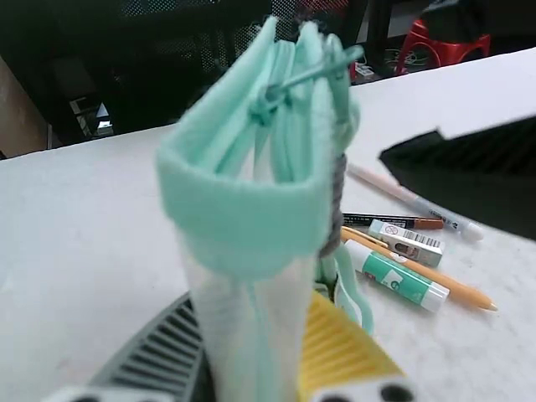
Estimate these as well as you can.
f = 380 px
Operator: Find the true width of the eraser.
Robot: approximately 20 mm
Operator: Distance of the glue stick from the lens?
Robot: approximately 274 mm
